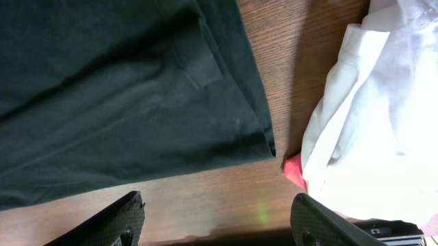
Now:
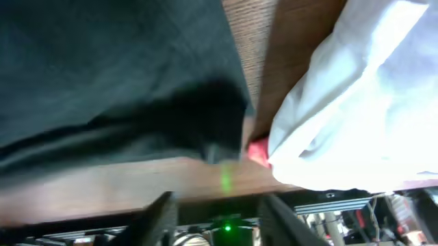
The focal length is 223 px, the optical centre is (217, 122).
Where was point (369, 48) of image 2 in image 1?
[360, 61]
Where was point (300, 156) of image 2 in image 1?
[328, 164]
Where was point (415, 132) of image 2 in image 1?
[413, 122]
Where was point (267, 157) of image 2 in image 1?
[301, 172]
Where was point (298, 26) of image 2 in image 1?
[314, 58]
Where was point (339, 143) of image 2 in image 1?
[359, 143]
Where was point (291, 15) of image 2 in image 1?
[308, 50]
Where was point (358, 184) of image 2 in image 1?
[401, 212]
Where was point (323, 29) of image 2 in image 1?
[333, 59]
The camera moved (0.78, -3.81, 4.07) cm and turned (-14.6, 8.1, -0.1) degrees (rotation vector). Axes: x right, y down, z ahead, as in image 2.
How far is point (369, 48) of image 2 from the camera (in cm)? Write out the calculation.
In image 1: (360, 61)
Lens distortion: small
With the camera's turn undone = (360, 61) rotated by (14.6, -8.1, 0.1) degrees = (331, 2)
Disparity in y = 2 - 48 = -46 px
Pixels from centre = 2 - 122 = -120 px
Depth = (focal length × move down - pixels from centre × move ahead) / disparity = (223 × (-3.81) - (-120) × 4.07) / (-46) = (-849.63 - (-488.4)) / (-46) = -361.23 / (-46) = 7.9 cm
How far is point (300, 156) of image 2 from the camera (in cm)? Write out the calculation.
In image 1: (328, 164)
Lens distortion: small
With the camera's turn undone = (328, 164) rotated by (14.6, -8.1, 0.1) degrees = (290, 106)
Disparity in y = 106 - 156 = -50 px
Pixels from centre = 106 - 122 = -16 px
Depth = (focal length × move down - pixels from centre × move ahead) / disparity = (223 × (-3.81) - (-16) × 4.07) / (-50) = (-849.63 - (-65.12)) / (-50) = -784.51 / (-50) = 15.7 cm
